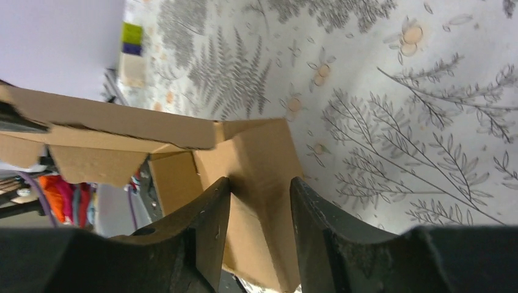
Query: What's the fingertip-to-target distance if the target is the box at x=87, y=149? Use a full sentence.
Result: Distance from the claw tips to the box at x=87, y=149 is estimated at 7.6 in.
